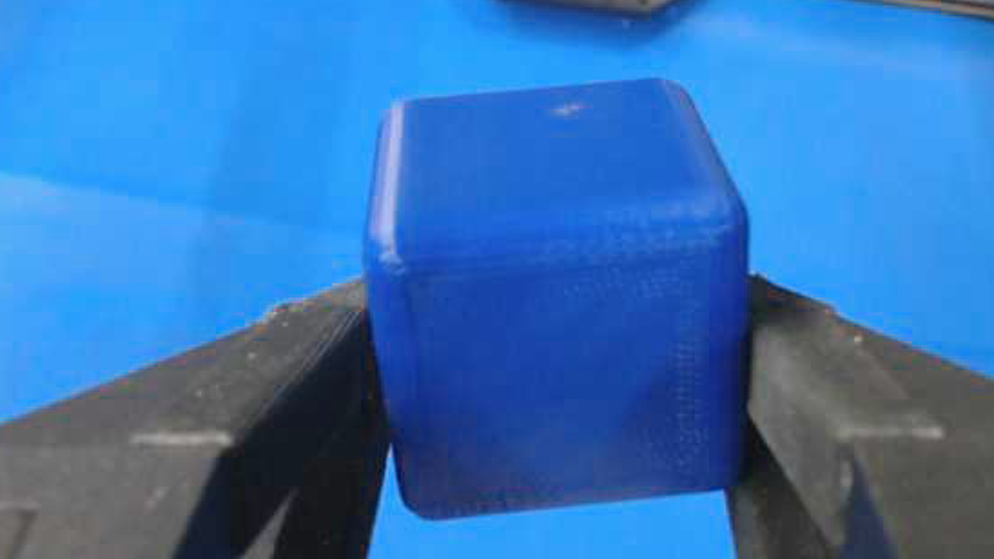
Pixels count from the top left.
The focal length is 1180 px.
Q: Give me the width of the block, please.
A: 1.5 in
